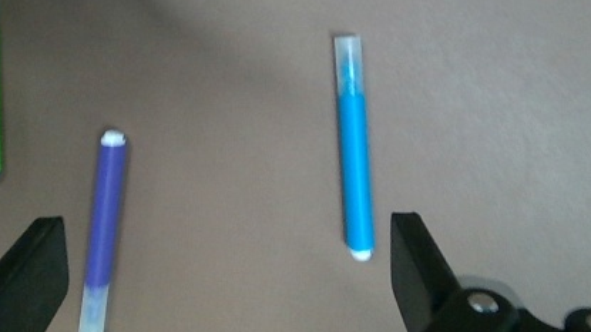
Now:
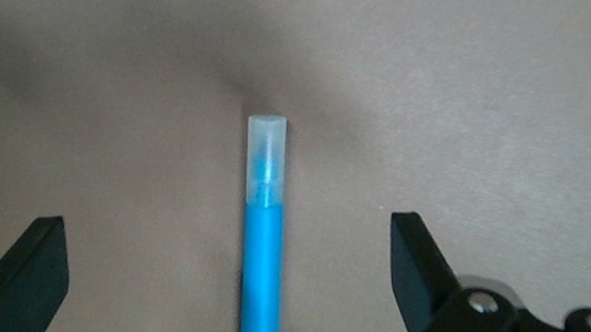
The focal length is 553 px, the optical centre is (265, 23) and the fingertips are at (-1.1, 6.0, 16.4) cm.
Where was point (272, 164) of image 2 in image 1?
[354, 68]
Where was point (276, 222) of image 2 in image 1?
[361, 106]
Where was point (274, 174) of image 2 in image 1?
[356, 74]
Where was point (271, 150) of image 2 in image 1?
[352, 58]
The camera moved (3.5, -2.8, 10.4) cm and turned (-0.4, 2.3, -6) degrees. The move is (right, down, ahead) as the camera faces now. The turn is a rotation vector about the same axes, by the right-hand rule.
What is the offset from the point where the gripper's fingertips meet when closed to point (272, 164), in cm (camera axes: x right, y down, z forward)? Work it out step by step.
Match in image 1: (354, 68)
Lens distortion: small
Without the rotation = (354, 68) rotated by (0.4, -2.3, 6) degrees = (326, 72)
Shift in y = 72 - 164 = -92 px
Pixels from centre = 72 - 23 = 49 px
Depth = (focal length * move down - pixels from centre * move ahead) / shift = (553 * (-2.8) - 49 * 10.4) / (-92) = (-1548.4 - 509.6) / (-92) = -2058 / (-92) = 22.4 cm
Right of the camera = (x - centre x) * depth / focal length = (272 - 265) * 22.4 / 553 = 0.3 cm
Down from the camera = (y - centre y) * depth / focal length = (164 - 23) * 22.4 / 553 = 5.7 cm
Offset = (right, down, depth) - fingertips = (0.3, 5.7, 22.4) - (-1.1, 6.0, 16.4) = (1.4, -0.3, 6.0) cm
Between the fingers? no
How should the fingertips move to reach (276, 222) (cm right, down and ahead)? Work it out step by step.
Match in image 1: (361, 106)
Lens distortion: small
Without the rotation = (361, 106) rotated by (0.4, -2.3, 6) degrees = (329, 110)
Shift in y = 110 - 222 = -112 px
Pixels from centre = 110 - 23 = 87 px
Depth = (focal length * move down - pixels from centre * move ahead) / shift = (553 * (-2.8) - 87 * 10.4) / (-112) = (-1548.4 - 904.8) / (-112) = -2453.2 / (-112) = 21.9 cm
Right of the camera = (x - centre x) * depth / focal length = (276 - 265) * 21.9 / 553 = 0.4 cm
Down from the camera = (y - centre y) * depth / focal length = (222 - 23) * 21.9 / 553 = 7.9 cm
Offset = (right, down, depth) - fingertips = (0.4, 7.9, 21.9) - (-1.1, 6.0, 16.4) = (1.5, 1.9, 5.5) cm
Between the fingers? no
